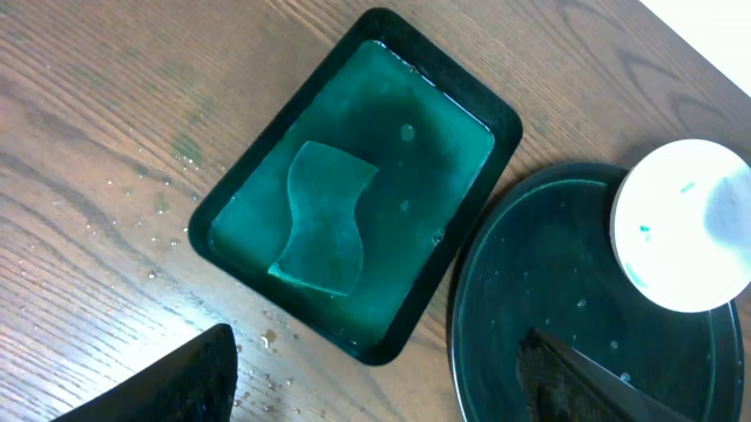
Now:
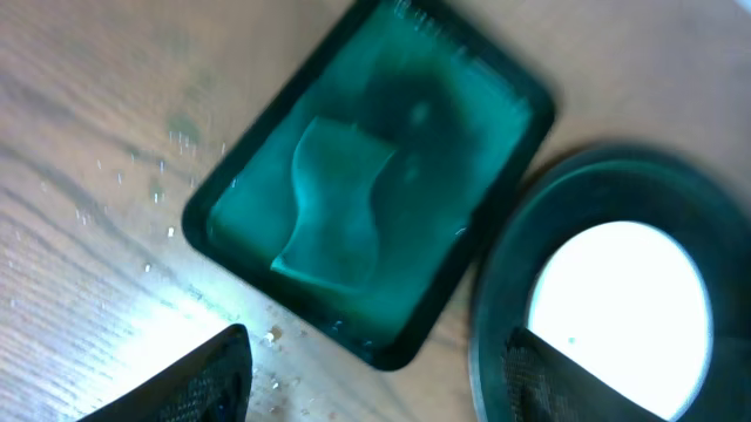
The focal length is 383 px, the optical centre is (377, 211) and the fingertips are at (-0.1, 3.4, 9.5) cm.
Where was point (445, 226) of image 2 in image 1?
[423, 236]
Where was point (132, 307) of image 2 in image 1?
[136, 314]
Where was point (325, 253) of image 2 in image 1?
[316, 260]
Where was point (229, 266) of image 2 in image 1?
[229, 271]
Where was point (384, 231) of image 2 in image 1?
[368, 241]
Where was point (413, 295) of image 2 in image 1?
[397, 299]
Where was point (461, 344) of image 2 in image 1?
[440, 344]
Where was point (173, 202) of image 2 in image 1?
[176, 216]
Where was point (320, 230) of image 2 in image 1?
[311, 239]
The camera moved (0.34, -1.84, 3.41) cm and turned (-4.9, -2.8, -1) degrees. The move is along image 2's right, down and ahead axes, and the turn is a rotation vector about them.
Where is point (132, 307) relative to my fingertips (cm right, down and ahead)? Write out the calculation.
Same point in image 1: (136, 314)
Lens distortion: small
Without the rotation = (136, 314) rotated by (4.9, 2.8, 1) degrees = (164, 273)
Disparity in y = 273 - 307 = -34 px
Pixels from centre = 273 - 211 = 62 px
Depth = (focal length * move down - pixels from centre * move ahead) / disparity = (383 * (-1.84) - 62 * 3.41) / (-34) = (-704.72 - 211.42) / (-34) = -916.14 / (-34) = 26.9 cm
Right of the camera: about -17.5 cm
Down from the camera: about 6.9 cm
Offset = (right, down, depth) - fingertips = (-17.5, 6.9, 26.9) - (-0.1, 3.4, 9.5) = (-17.4, 3.5, 17.4) cm
Between the fingers? no
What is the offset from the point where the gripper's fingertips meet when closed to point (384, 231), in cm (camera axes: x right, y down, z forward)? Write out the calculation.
Same point in image 1: (368, 241)
Lens distortion: small
Without the rotation = (368, 241) rotated by (4.9, 2.8, 1) degrees = (386, 208)
Disparity in y = 208 - 231 = -23 px
Pixels from centre = 208 - 211 = -3 px
Depth = (focal length * move down - pixels from centre * move ahead) / disparity = (383 * (-1.84) - (-3) * 3.41) / (-23) = (-704.72 - (-10.23)) / (-23) = -694.49 / (-23) = 30.2 cm
Right of the camera = (x - centre x) * depth / focal length = (384 - 377) * 30.2 / 383 = 0.6 cm
Down from the camera = (y - centre y) * depth / focal length = (231 - 211) * 30.2 / 383 = 1.6 cm
Offset = (right, down, depth) - fingertips = (0.6, 1.6, 30.2) - (-0.1, 3.4, 9.5) = (0.7, -1.8, 20.7) cm
Between the fingers? no
